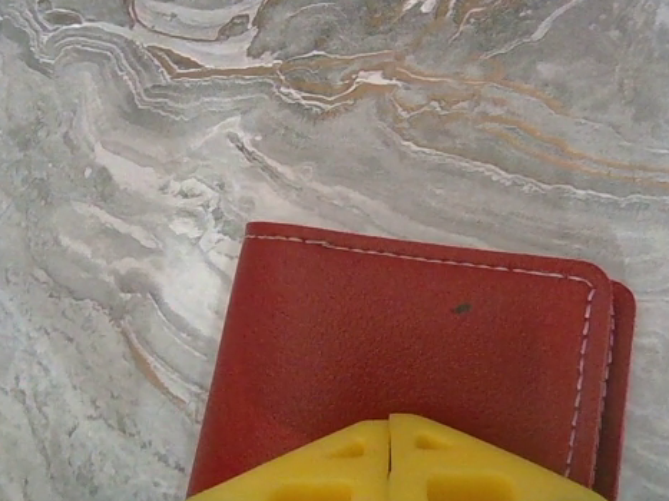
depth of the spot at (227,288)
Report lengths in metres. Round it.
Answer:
0.12
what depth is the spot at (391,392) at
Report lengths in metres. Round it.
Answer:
0.10
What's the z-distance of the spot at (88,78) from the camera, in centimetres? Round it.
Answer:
15
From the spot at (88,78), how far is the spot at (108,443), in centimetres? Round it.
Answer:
9
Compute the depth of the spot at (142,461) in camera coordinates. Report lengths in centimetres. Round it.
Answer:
12
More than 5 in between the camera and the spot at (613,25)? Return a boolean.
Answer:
false
